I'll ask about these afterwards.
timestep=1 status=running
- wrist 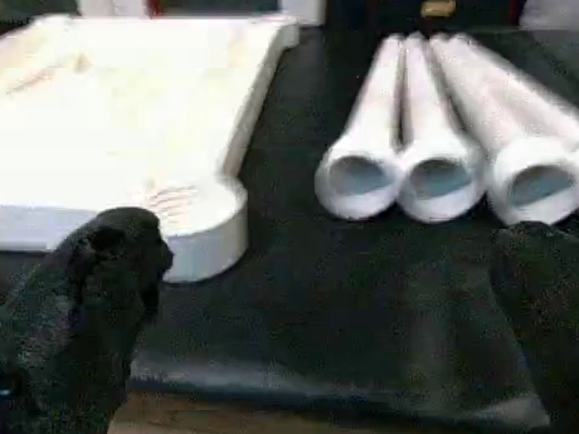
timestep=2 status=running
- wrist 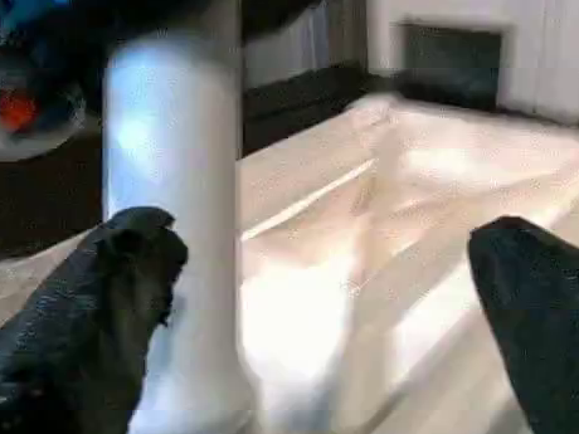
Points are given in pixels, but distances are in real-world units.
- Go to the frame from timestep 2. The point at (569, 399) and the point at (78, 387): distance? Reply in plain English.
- Close to 0.068 meters.
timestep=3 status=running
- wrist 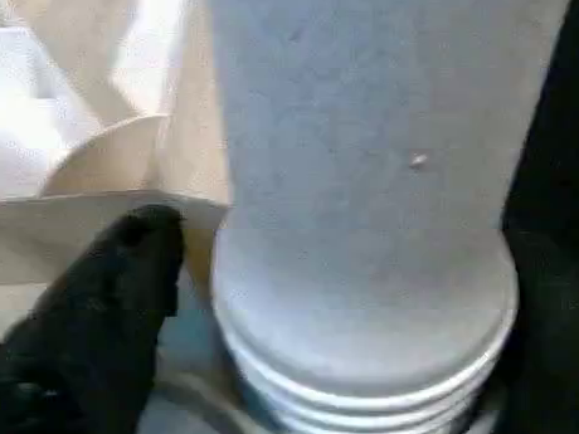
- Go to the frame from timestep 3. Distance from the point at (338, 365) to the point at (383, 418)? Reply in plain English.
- It comes to 0.012 meters.
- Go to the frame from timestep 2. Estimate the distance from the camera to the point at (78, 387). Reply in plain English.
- Somewhere near 0.064 meters.
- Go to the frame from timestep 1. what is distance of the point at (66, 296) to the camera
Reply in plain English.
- Close to 0.067 meters.
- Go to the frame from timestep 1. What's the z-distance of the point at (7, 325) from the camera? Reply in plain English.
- Roughly 0.063 meters from the viewpoint.
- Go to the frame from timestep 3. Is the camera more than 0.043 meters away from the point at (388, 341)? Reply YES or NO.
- YES
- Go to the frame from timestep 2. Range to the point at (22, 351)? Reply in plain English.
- Looks like 0.061 meters.
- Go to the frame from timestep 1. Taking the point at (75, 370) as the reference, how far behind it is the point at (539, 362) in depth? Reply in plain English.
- The point at (539, 362) sits 0.022 meters further back.
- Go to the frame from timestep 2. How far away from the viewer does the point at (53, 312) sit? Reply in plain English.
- 0.067 meters from the camera.
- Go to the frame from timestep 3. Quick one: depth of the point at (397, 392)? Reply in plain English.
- I'd say 0.075 meters.
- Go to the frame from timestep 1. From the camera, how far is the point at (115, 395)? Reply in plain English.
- 0.079 meters.
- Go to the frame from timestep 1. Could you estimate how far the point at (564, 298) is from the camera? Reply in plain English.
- Looks like 0.082 meters.
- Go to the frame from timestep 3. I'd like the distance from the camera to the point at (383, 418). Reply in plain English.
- Around 0.077 meters.
